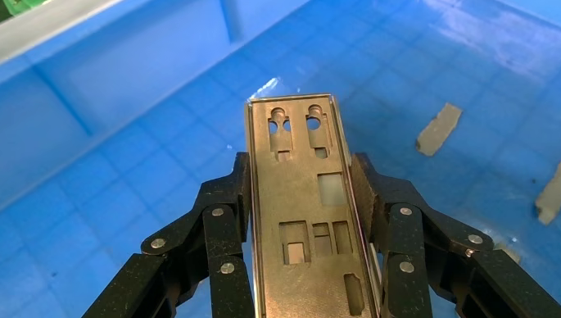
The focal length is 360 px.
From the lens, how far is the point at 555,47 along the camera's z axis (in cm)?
26.4

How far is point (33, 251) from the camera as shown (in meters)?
0.20

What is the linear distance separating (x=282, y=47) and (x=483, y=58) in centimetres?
14.9

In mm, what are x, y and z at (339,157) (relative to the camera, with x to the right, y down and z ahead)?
(27, -1, 167)

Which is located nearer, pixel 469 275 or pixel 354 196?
pixel 469 275

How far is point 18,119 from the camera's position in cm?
18.8

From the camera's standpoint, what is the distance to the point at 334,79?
255 mm

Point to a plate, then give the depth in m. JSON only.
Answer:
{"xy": [309, 215], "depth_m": 0.152}

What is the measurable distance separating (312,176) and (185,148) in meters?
0.10

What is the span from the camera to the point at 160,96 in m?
0.25

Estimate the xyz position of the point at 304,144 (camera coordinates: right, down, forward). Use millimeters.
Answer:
(11, -7, 171)

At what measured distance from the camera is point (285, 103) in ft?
0.60

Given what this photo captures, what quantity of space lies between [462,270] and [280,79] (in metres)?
0.19

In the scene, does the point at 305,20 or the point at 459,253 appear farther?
the point at 305,20

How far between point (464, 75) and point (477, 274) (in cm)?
19.4

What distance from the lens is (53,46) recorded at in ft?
0.59

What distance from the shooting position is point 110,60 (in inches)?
8.08

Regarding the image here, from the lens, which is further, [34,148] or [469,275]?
[34,148]
